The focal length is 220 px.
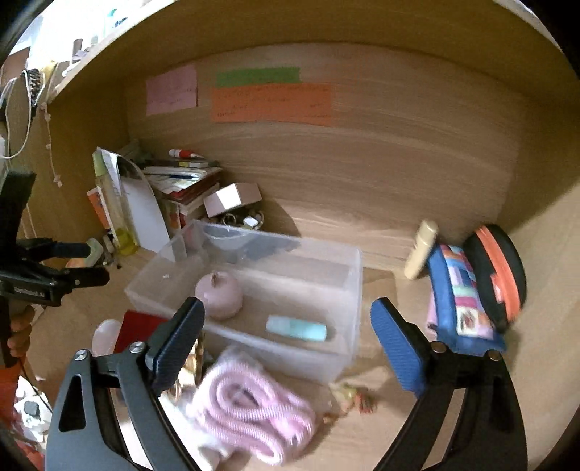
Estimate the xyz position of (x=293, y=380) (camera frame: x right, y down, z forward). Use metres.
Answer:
(0.007, 0.148, 0.205)

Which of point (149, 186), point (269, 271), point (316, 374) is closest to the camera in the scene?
point (316, 374)

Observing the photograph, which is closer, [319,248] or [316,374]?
[316,374]

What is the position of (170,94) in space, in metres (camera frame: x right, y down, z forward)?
(-0.215, -0.272, 0.305)

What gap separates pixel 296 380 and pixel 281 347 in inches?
2.89

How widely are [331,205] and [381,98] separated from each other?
7.35 inches

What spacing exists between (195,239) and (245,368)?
226 millimetres

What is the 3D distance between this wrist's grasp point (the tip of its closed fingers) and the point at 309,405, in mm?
114

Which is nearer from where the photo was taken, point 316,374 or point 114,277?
point 316,374

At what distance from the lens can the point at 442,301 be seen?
223 mm

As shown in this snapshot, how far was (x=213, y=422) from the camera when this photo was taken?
12.5 centimetres

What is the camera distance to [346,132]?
0.28 m

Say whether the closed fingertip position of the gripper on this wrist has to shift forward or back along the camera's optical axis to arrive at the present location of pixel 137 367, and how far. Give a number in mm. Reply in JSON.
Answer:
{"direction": "back", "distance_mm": 75}

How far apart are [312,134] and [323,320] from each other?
0.839 ft

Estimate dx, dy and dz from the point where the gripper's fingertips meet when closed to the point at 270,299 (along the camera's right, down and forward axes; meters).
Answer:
(-0.023, 0.042, 0.168)

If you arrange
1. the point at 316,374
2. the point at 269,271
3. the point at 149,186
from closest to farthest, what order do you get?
the point at 316,374 < the point at 149,186 < the point at 269,271

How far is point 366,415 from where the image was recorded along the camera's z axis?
16.7 centimetres

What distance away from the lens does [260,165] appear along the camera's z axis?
0.35m

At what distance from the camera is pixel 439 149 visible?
0.24m

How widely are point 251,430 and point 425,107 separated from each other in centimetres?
40.6

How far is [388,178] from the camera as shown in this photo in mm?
296

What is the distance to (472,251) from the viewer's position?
234mm

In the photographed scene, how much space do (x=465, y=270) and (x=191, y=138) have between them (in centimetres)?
49.8

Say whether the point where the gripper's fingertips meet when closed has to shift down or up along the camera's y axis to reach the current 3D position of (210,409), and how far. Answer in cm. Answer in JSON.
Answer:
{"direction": "down", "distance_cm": 9.2}

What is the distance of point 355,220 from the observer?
352mm

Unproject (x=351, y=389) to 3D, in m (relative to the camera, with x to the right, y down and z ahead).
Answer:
(0.067, 0.153, 0.189)

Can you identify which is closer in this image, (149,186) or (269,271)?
(149,186)
